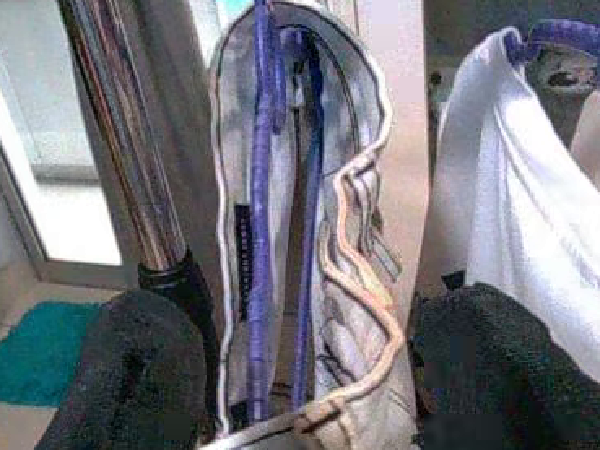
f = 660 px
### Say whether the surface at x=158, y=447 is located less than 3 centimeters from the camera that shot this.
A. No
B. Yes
A. No

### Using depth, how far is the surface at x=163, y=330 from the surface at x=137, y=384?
1.2 centimeters

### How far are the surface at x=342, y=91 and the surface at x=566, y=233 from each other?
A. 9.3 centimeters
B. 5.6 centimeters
A. 9.3 centimeters

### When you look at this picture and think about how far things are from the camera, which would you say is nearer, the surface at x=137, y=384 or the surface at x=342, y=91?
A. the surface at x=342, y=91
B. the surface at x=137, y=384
B. the surface at x=137, y=384

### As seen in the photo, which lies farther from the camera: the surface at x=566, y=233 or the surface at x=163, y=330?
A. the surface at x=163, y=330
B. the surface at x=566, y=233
B. the surface at x=566, y=233

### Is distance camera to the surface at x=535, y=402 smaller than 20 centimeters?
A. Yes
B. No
A. Yes

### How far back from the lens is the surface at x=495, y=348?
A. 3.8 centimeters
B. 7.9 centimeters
B. 7.9 centimeters

